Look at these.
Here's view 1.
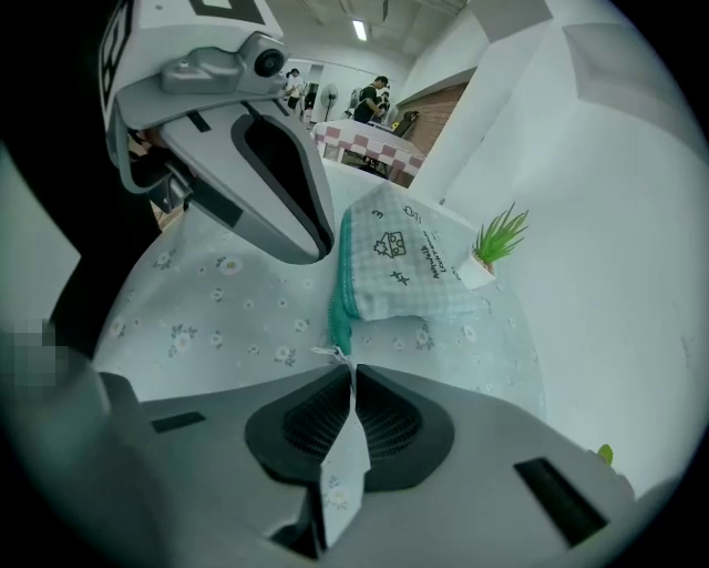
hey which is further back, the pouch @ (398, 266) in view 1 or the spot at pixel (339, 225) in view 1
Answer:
spot at pixel (339, 225) in view 1
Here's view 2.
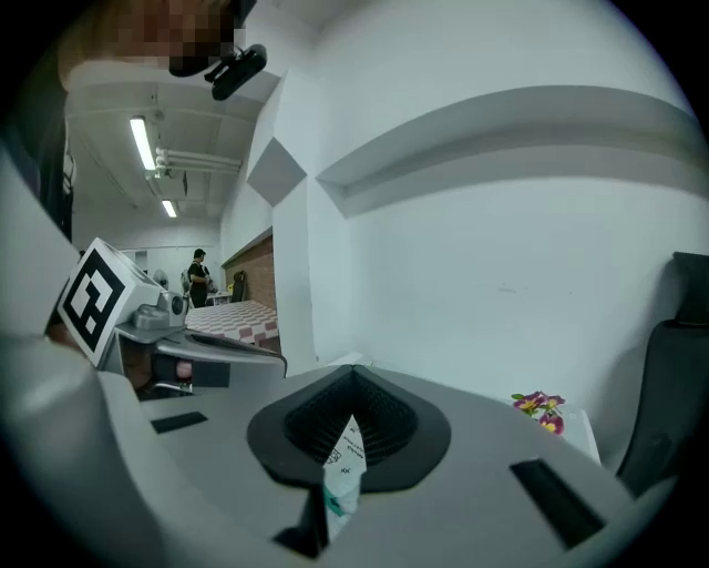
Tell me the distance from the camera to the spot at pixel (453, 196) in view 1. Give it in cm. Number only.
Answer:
45.4
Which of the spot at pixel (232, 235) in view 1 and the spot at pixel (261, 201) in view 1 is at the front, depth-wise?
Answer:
spot at pixel (261, 201) in view 1
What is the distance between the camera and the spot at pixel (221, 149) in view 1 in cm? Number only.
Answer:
5.2
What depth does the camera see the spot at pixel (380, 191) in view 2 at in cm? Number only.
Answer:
59.0
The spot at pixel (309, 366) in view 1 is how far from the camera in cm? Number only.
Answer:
11.9
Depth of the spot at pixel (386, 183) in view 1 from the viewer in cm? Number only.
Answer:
17.3
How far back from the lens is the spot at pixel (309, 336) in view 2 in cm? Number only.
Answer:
65.1
